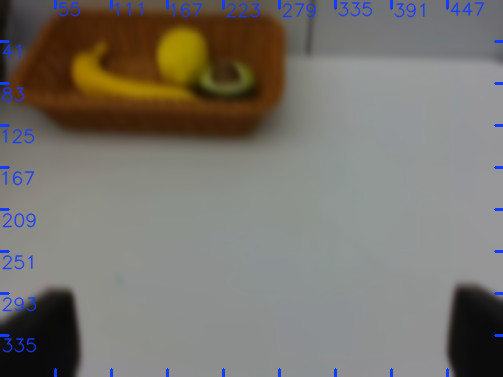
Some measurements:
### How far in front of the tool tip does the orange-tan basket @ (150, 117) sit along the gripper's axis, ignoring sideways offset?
407 millimeters.

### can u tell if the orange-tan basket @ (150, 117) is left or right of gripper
My answer: left.

